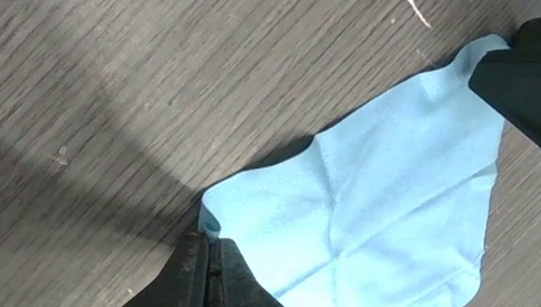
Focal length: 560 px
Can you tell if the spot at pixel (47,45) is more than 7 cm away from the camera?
Yes.
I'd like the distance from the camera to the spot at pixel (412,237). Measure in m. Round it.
0.21 m.
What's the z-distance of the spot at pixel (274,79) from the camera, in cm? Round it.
14 cm.
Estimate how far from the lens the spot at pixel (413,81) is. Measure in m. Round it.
0.17 m.
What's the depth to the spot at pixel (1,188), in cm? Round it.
11 cm.
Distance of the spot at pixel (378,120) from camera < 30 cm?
Yes.
